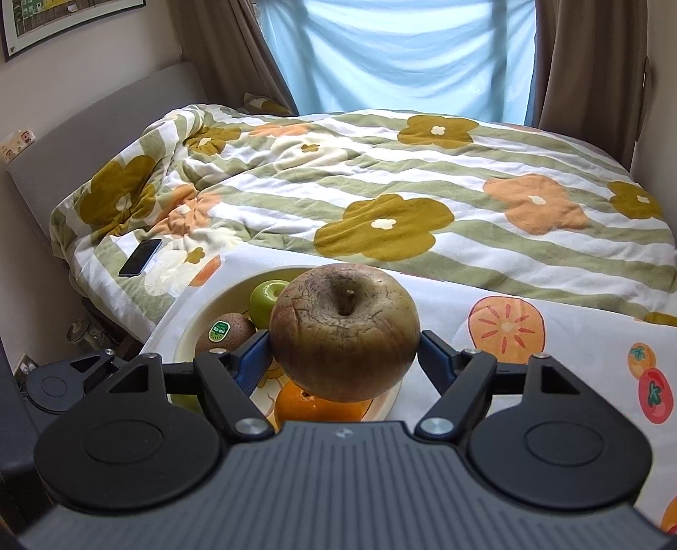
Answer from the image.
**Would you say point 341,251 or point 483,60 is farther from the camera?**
Point 483,60.

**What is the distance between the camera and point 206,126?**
Around 1189 millimeters.

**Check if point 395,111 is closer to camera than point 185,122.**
No.

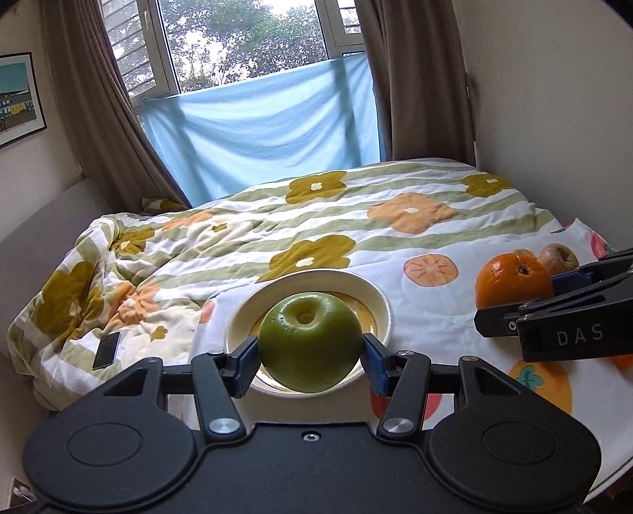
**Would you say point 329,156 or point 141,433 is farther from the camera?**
Point 329,156.

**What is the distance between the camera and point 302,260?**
Around 826 millimeters.

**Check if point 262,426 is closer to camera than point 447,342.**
Yes.

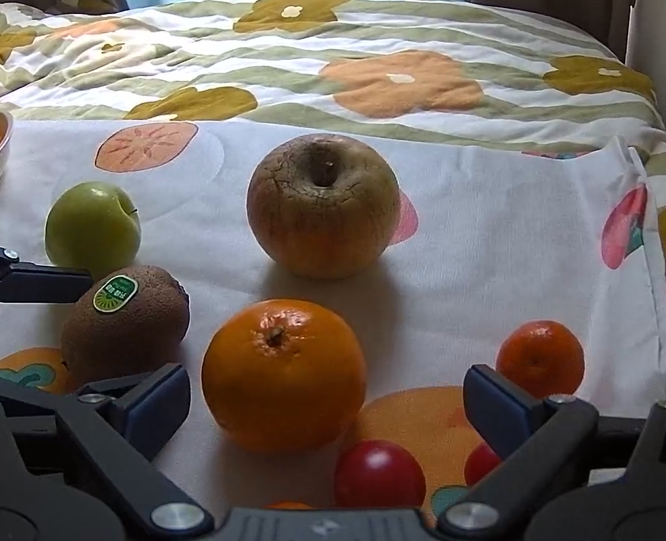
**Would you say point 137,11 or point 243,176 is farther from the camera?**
Point 137,11.

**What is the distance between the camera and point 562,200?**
Around 293 millimeters.

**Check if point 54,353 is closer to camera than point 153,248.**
Yes.

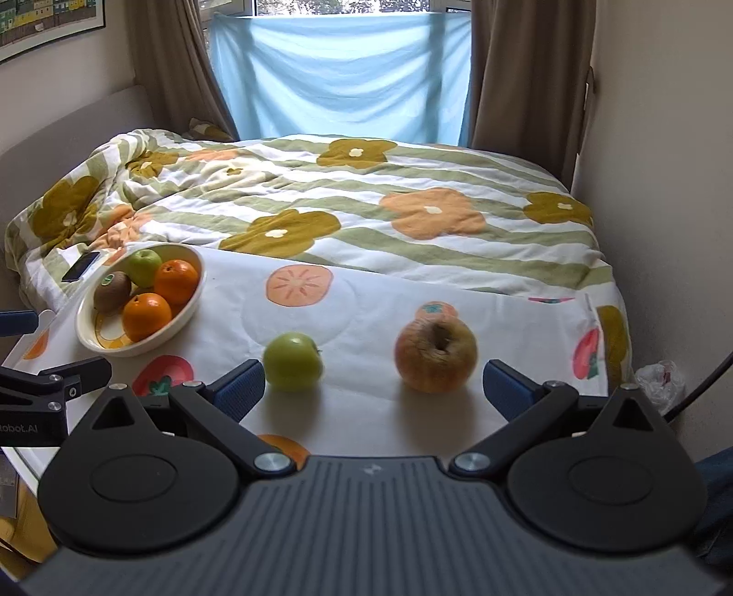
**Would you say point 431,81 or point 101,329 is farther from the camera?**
Point 431,81.

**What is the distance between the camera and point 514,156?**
Around 1256 millimeters.

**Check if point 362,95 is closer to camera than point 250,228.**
No.

